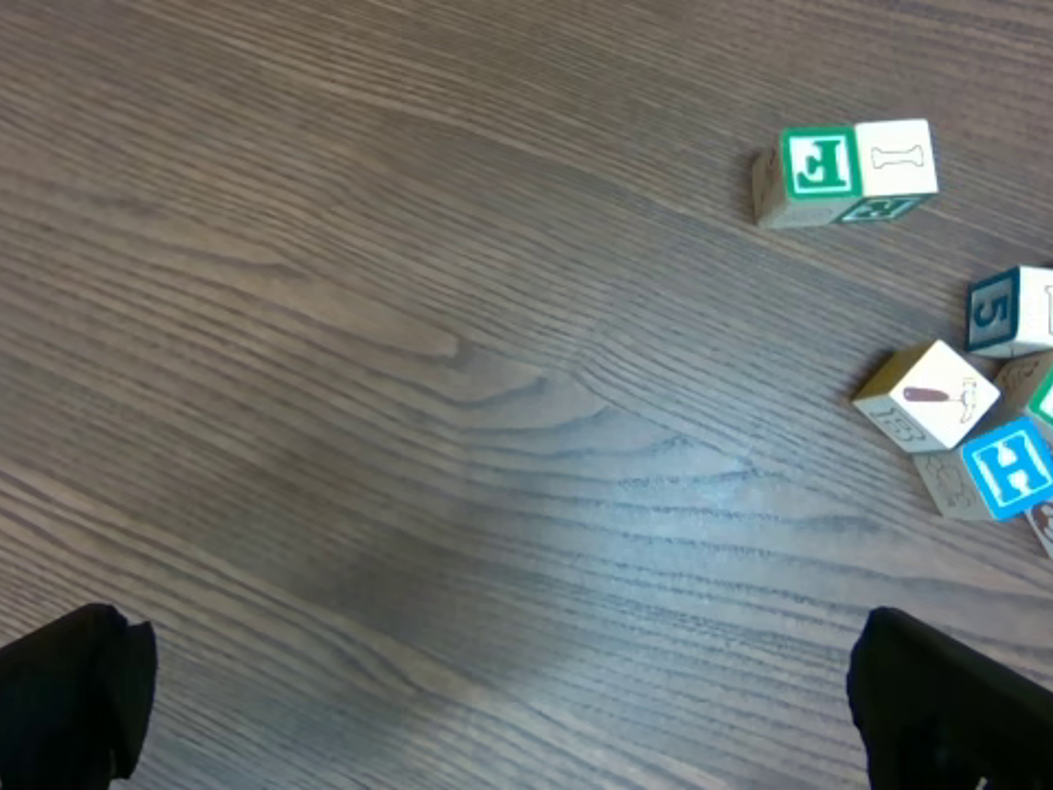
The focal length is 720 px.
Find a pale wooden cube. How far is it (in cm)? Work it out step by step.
Pixel: (926, 396)
Opposite edges: (888, 436), (964, 360)
Apparent size = √((964 - 888)² + (436 - 360)²) = 107 px
True size ≈ 3.9 cm
Distance from the camera = focal length · true size / apparent size = 720 · 3.9 / 107 = 26.2 cm
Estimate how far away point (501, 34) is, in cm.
32.1
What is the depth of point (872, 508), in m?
0.29
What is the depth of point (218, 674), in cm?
28.4
